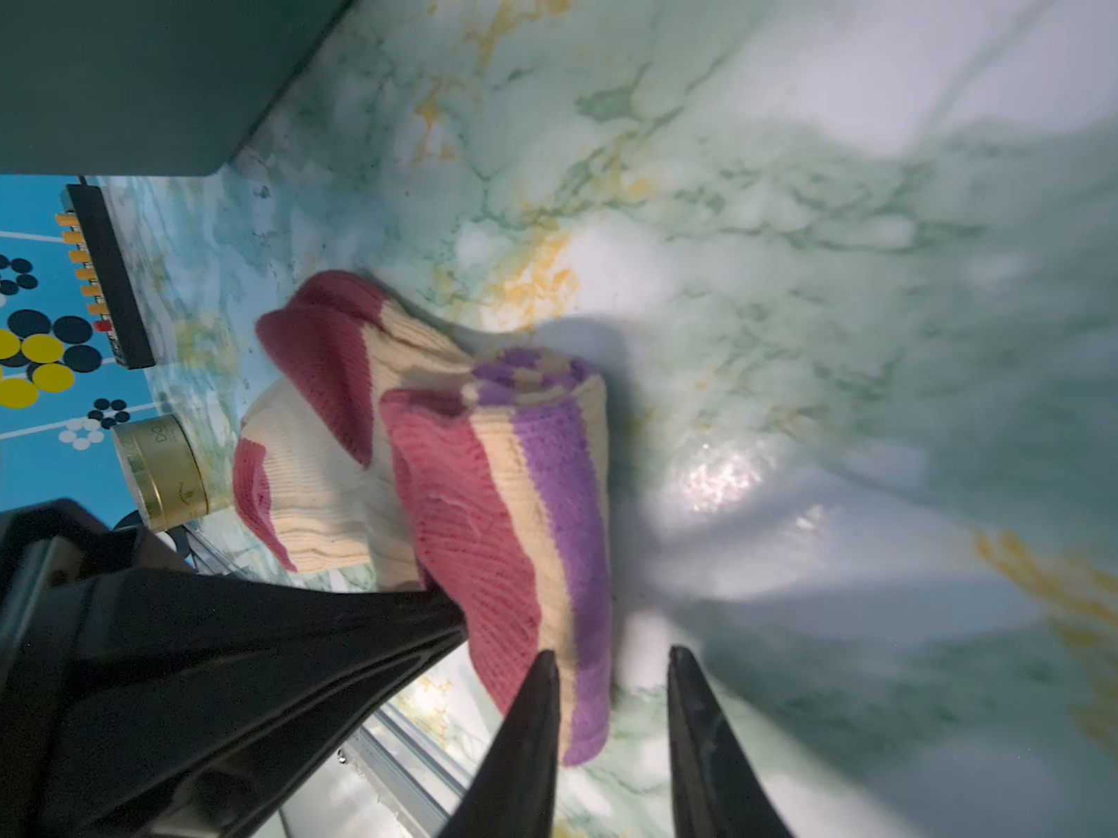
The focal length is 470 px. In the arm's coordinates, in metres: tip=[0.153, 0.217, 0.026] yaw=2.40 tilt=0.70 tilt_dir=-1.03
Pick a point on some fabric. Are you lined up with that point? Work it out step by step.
Fabric: at (504, 446)
Spot straight below the gripper: (647, 629)
Error right in the image ≈ -0.016 m
Error up in the image ≈ 0.045 m
Image right, in the arm's axes = (cos(yaw), sin(yaw)) = (cos(2.40), sin(2.40)) = (-0.737, 0.675)
Image up, in the arm's axes = (-sin(yaw), cos(yaw)) = (-0.675, -0.737)
Move = error right × image right + error up × image up = -0.016 × (-0.737, 0.675) + 0.045 × (-0.675, -0.737) = (-0.019, -0.044) m
New position = tip + move = (0.153, 0.217) + (-0.019, -0.044) = (0.134, 0.173) m
Distance to move = √((-0.019)² + (-0.044)²) = 0.048 m
Lined up (within 0.02 m)? 0.048 ≥ 0.02, so no
